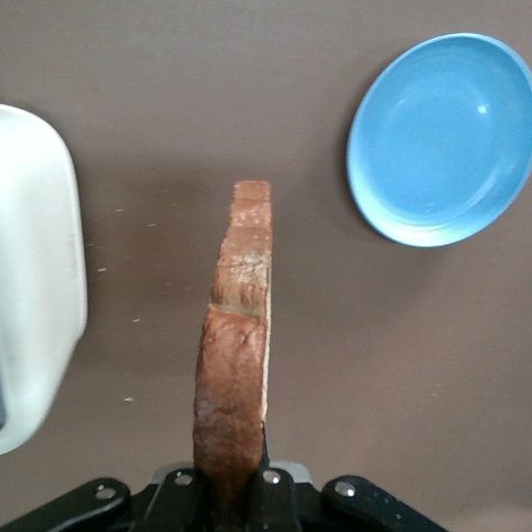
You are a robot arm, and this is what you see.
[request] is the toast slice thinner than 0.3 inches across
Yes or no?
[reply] No.
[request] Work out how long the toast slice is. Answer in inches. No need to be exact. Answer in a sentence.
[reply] The estimated length of the toast slice is 4 inches.
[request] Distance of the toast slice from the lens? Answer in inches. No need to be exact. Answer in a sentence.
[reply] In this image, the depth of the toast slice is roughly 4 inches.
